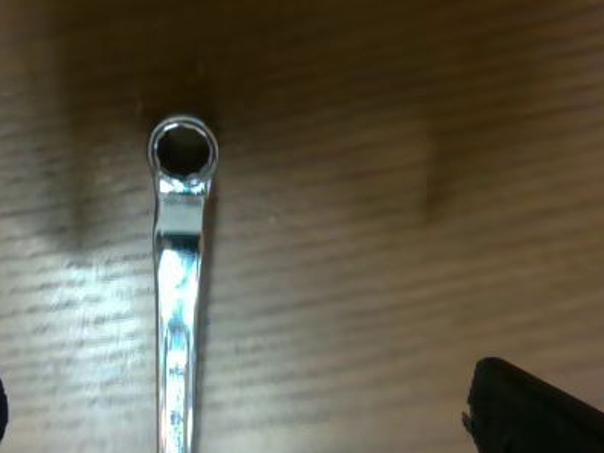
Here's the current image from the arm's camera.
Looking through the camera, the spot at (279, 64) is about 10.8 cm away.
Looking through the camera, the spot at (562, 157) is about 12.7 cm away.
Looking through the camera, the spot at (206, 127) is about 10.8 cm away.
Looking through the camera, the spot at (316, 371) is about 13.8 cm away.
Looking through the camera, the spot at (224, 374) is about 13.4 cm away.
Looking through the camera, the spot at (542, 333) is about 14.5 cm away.
